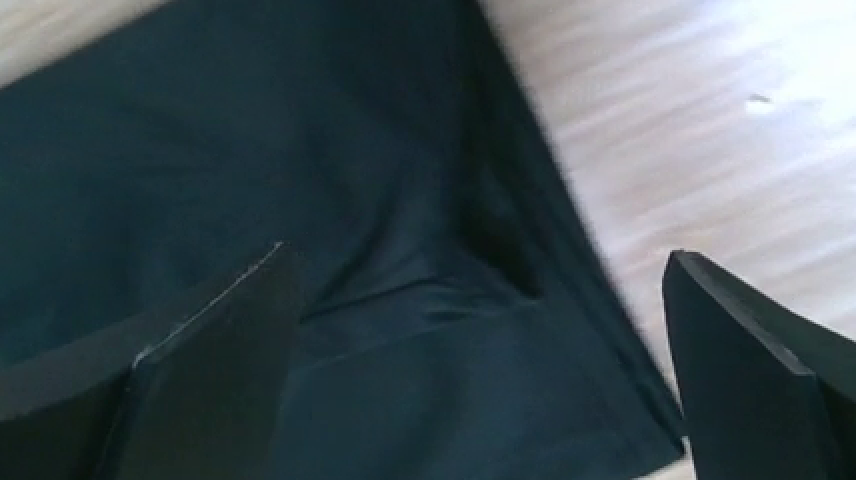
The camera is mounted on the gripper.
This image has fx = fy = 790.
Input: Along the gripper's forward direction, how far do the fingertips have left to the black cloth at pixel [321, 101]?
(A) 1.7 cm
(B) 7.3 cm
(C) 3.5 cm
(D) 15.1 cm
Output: (B)
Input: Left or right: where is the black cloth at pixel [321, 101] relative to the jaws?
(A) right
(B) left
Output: (B)
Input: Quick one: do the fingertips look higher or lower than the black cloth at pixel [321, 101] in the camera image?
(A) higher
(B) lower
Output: (B)
